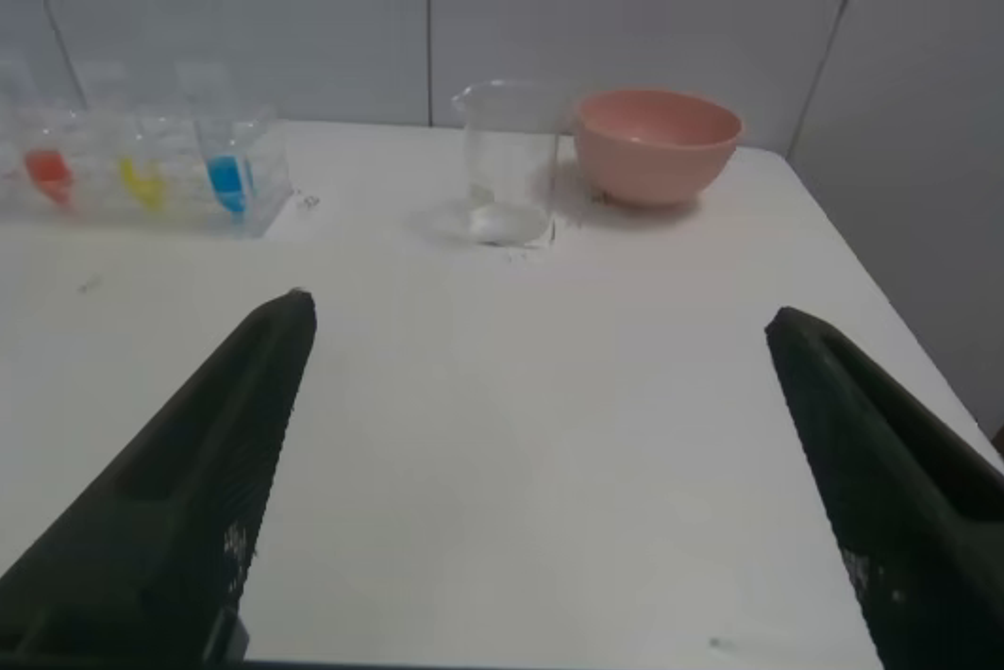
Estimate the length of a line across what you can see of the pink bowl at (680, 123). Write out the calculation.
Actual size ≈ 12.7 cm
Edges: (576, 148), (735, 148)
Size in pixels = 735 − 576 = 159 px
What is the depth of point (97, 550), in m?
0.068
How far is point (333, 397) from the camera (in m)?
0.359
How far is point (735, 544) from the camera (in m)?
0.293
